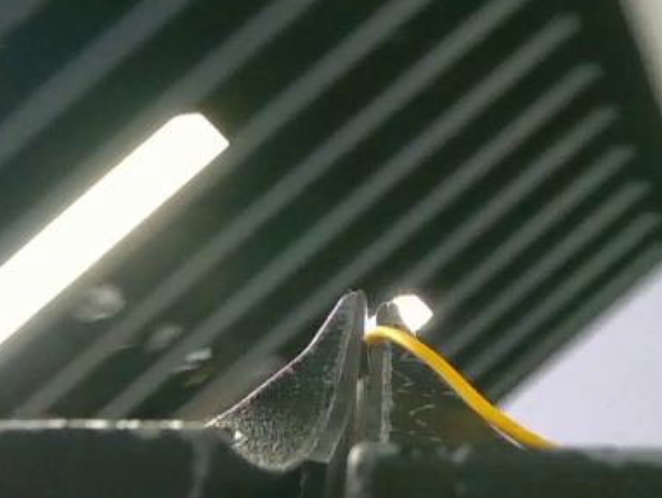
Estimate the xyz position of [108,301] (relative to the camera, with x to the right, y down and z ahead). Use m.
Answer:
(-0.480, 0.112, 1.536)

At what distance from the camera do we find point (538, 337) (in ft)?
6.903

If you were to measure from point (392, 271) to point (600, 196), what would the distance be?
2.204ft

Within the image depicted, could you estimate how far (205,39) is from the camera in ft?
4.289

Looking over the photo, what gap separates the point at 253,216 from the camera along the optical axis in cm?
150.7

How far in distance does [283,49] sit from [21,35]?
46.3 cm

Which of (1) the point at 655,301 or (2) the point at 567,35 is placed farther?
(2) the point at 567,35

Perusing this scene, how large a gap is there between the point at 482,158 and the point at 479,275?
0.365m

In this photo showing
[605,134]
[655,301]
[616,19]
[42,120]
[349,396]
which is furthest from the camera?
[605,134]

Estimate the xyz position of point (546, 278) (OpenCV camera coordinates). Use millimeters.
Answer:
(649, 89, 1989)

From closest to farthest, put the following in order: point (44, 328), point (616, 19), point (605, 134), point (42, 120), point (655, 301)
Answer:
1. point (655, 301)
2. point (42, 120)
3. point (44, 328)
4. point (616, 19)
5. point (605, 134)

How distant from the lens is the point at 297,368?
10.4 centimetres

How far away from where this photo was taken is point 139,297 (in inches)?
61.25

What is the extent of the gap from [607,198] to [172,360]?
1.277 metres

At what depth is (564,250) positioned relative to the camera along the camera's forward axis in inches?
76.11

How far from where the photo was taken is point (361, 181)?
63.01 inches

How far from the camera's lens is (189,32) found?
1292 millimetres

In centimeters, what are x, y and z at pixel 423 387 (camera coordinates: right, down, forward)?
(1.3, 1.9, 9.5)

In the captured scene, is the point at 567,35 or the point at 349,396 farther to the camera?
the point at 567,35

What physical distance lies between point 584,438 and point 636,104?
1.354 meters

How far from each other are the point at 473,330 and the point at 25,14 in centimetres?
138.9

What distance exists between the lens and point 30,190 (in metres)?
1.344

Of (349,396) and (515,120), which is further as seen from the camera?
(515,120)
